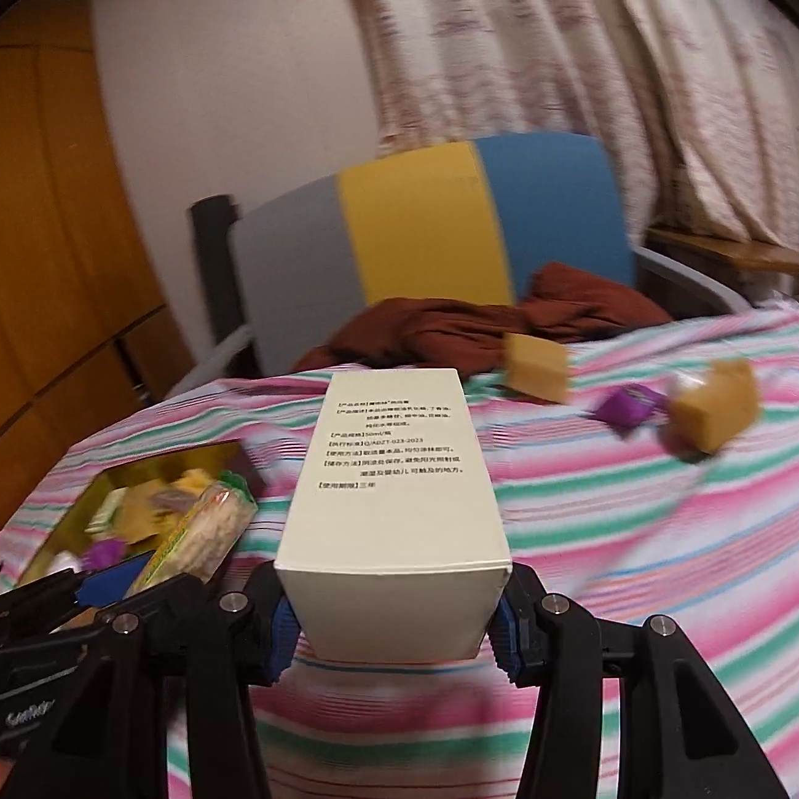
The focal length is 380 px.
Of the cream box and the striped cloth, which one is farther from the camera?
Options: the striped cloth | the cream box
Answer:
the striped cloth
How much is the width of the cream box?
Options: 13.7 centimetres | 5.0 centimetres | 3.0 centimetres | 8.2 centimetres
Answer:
5.0 centimetres
